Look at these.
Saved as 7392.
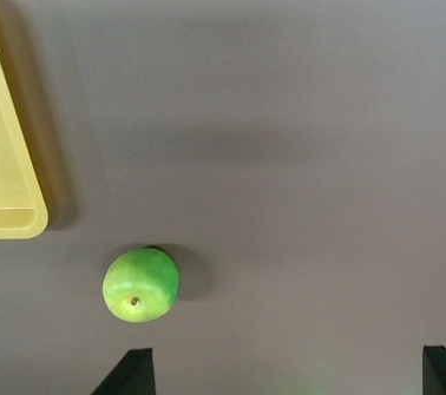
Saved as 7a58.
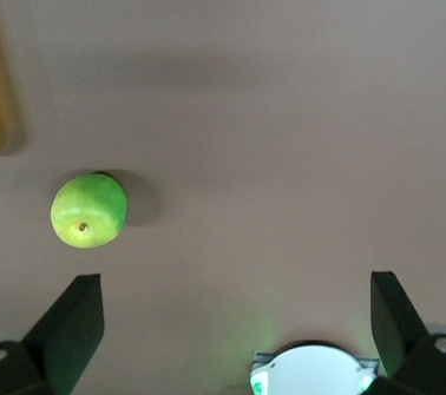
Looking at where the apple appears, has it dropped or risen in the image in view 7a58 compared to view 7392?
risen
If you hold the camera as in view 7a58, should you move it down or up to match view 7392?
up
